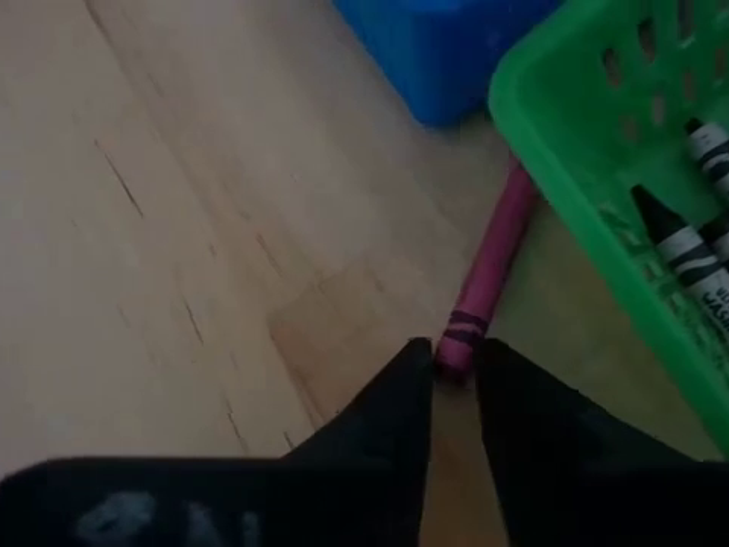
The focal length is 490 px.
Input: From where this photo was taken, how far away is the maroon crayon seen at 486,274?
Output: Estimated at 10.4 cm.
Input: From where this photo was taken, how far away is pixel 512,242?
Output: Estimated at 10.7 cm.
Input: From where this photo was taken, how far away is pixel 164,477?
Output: Estimated at 3.5 cm.
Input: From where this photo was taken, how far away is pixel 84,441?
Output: Estimated at 11.0 cm.
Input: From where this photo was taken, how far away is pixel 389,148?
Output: Estimated at 12.1 cm.
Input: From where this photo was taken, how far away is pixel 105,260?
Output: Estimated at 12.1 cm.
